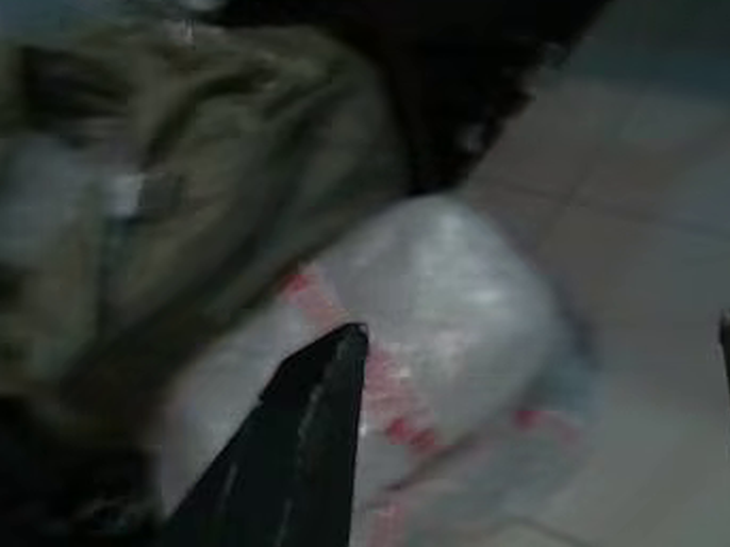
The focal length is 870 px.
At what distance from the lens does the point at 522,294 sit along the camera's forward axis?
0.828 m

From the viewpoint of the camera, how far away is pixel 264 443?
8.5cm

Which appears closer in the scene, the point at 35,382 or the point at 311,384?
the point at 311,384

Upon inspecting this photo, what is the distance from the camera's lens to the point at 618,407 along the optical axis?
0.988 metres

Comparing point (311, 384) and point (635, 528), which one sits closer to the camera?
point (311, 384)

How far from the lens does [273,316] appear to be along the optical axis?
0.853 metres

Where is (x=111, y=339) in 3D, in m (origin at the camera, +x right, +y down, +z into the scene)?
(-0.224, 0.058, 0.818)

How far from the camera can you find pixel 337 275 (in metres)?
0.851

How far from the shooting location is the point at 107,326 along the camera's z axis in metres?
0.813

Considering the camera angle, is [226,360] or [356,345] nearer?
[356,345]

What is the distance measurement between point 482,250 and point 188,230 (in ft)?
0.918

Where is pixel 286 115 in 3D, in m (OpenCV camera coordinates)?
(-0.079, -0.163, 0.911)

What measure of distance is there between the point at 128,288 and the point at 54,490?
281 mm

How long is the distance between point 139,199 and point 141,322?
0.114m

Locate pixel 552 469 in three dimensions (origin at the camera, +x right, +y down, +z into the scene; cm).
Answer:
(20.1, 21.0, 92.5)

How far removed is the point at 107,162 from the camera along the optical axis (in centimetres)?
84.9

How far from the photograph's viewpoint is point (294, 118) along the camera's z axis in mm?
918

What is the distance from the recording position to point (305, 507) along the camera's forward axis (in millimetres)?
82

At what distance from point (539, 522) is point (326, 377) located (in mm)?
872

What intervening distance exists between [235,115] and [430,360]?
12.31 inches

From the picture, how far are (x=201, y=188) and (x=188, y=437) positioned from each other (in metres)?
0.234
